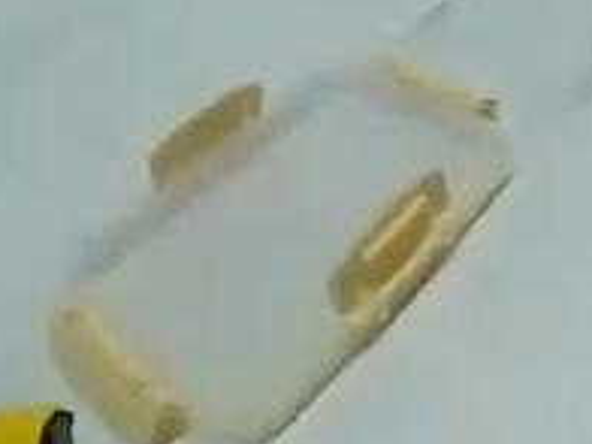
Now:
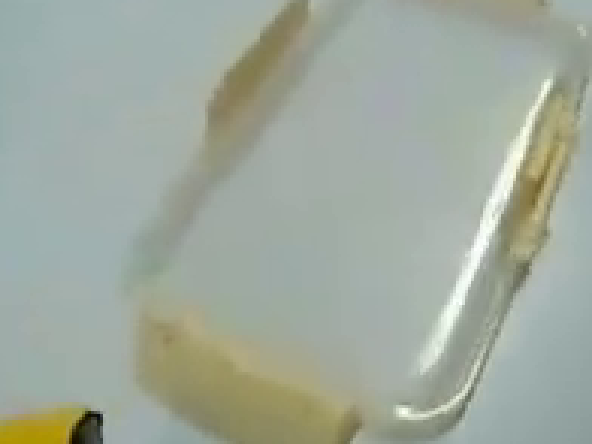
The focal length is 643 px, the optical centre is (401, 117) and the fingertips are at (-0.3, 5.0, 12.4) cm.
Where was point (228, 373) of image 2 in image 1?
[105, 356]
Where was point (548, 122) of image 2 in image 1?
[406, 215]
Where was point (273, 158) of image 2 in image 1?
[199, 224]
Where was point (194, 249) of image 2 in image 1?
[120, 275]
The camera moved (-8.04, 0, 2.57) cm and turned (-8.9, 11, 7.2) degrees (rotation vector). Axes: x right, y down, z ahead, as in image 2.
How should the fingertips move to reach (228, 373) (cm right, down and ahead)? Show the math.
In image 1: (105, 356)
Lens distortion: too large to triangulate
Depth ~ 15.3 cm
Right of the camera ~ -4.5 cm
Down from the camera ~ 6.6 cm
Offset = (right, down, depth) - fingertips = (-4.5, 6.6, 15.3) - (-0.3, 5.0, 12.4) = (-4.2, 1.6, 2.9) cm
Is that point where the fingertips would close? no
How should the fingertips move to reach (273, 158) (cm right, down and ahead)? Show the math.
In image 1: (199, 224)
Lens distortion: small
Corrected for the turn = (199, 224) rotated by (8.9, -11, -7.2) degrees = (68, 162)
Disparity in x = 68 - 273 = -205 px
Pixels from centre = 68 - 401 = -333 px
Depth = (focal length * move right - pixels from centre * move ahead) / disparity = (643 * (-8.04) - (-333) * 2.57) / (-205) = (-5169.72 - (-855.81)) / (-205) = -4313.91 / (-205) = 21.0 cm
Right of the camera = (x - centre x) * depth / focal length = (273 - 401) * 21.0 / 643 = -4.2 cm
Down from the camera = (y - centre y) * depth / focal length = (158 - 117) * 21.0 / 643 = 1.3 cm
Offset = (right, down, depth) - fingertips = (-4.2, 1.3, 21.0) - (-0.3, 5.0, 12.4) = (-3.9, -3.7, 8.6) cm
Is that point where the fingertips would close? no
